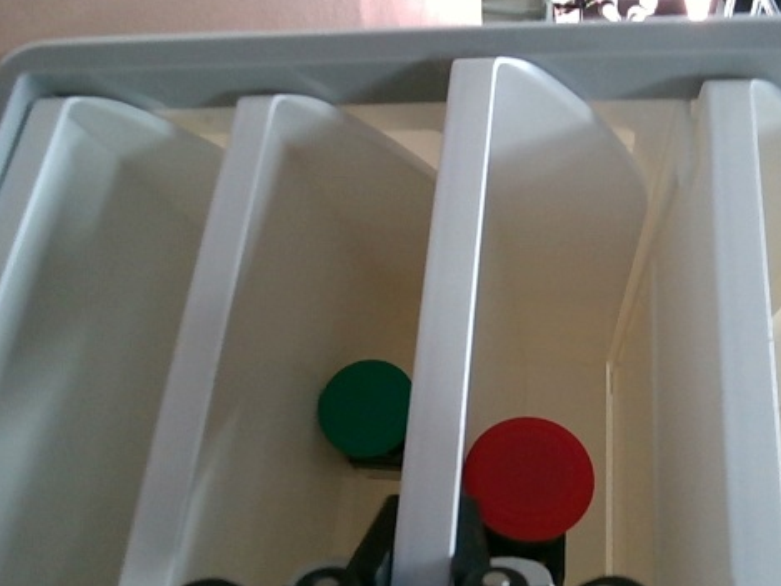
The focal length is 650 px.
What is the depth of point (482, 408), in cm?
23.0
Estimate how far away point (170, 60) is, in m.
0.193
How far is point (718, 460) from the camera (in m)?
0.142
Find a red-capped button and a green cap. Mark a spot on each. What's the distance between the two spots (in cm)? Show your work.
Red-capped button: at (528, 478), depth ≈ 19.6 cm
Green cap: at (367, 408), depth ≈ 24.4 cm
Gap in the image plane ≈ 5.8 cm
Depth gap = 24.4 - 19.6 = 4.8 cm
Distance = √(gap in the image plane² + depth gap²) = √(5.8² + 4.8²) = 7.5 cm
